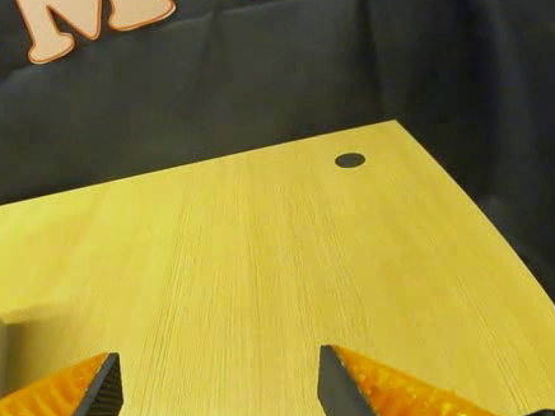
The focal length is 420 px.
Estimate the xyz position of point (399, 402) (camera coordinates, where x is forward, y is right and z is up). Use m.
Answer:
(0.112, 0.040, -0.066)

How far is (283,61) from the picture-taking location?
2.608ft

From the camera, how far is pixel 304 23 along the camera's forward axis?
0.759 meters

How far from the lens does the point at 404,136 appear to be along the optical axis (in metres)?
0.765

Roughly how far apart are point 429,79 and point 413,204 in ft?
1.442

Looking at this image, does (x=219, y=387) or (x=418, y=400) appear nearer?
(x=418, y=400)

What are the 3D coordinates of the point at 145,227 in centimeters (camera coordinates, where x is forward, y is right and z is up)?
(64.0, -20.7, -3.3)

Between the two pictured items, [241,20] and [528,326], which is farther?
[241,20]

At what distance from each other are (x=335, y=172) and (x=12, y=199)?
79.3 cm

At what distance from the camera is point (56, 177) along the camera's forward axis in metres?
0.894

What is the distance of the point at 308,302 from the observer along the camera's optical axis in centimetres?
43.5

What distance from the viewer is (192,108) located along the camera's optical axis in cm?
83.3

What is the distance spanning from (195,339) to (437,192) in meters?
0.395

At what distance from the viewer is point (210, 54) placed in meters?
0.777

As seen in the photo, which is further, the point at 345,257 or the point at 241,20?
the point at 241,20

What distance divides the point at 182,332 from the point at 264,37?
2.104 ft

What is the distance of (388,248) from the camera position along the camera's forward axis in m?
0.487
